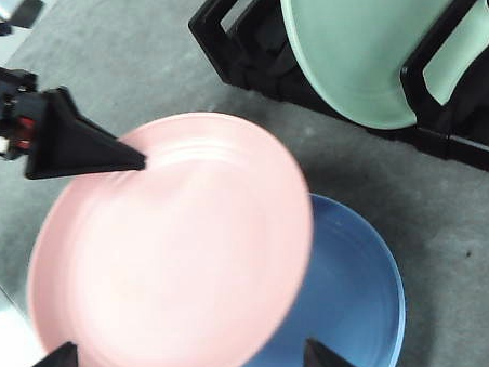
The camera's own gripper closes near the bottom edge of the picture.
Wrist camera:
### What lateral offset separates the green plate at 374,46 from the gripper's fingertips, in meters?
right by 0.128 m

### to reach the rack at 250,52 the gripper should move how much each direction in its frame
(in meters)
right by 0.056 m; up by 0.070 m; forward by 0.372 m

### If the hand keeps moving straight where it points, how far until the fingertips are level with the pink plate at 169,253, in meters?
approximately 0.206 m

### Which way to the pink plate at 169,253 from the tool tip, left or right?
left

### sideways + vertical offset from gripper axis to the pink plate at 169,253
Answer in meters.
left by 0.014 m; down by 0.058 m

